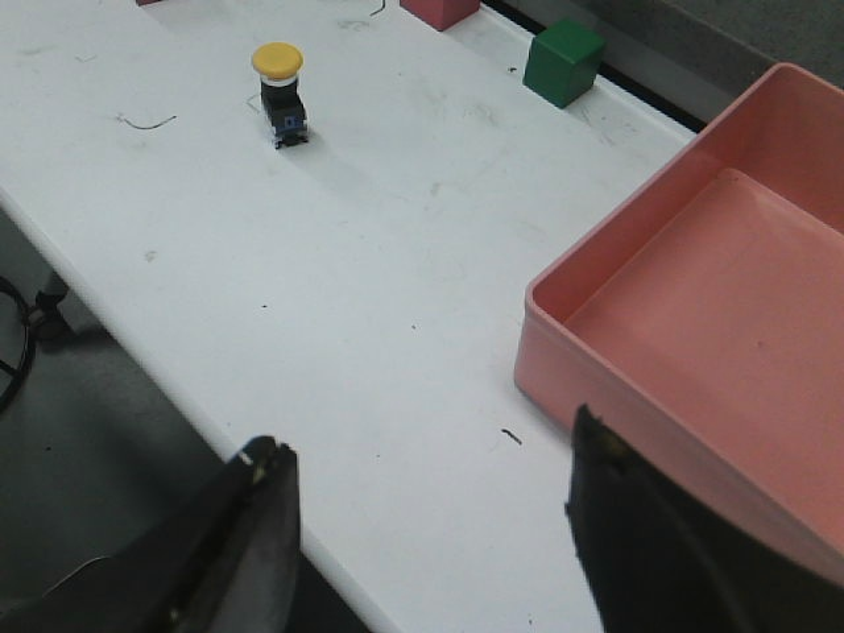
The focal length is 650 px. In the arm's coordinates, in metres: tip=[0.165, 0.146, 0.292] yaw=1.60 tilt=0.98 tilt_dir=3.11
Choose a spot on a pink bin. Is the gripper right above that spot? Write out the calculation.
Pink bin: pixel (690, 319)
Where the gripper would land: below the picture
Gap right in the picture ≈ 0.213 m
Gap up in the picture ≈ 0.219 m
Picture right, in the arm's axes = (cos(yaw), sin(yaw)) = (cos(1.60), sin(1.60)) = (-0.029, 1.000)
Picture up, in the arm's axes = (-sin(yaw), cos(yaw)) = (-1.000, -0.029)
Move = gap right · picture right + gap up · picture up = 0.213 · (-0.029, 1.000) + 0.219 · (-1.000, -0.029) = (-0.225, 0.207) m
New position = tip + move = (0.165, 0.146) + (-0.225, 0.207) = (-0.060, 0.353) m
Distance to move = √((-0.225)² + 0.207²) = 0.306 m
Lined up (within 0.02 m)? 0.306 ≥ 0.02, so no
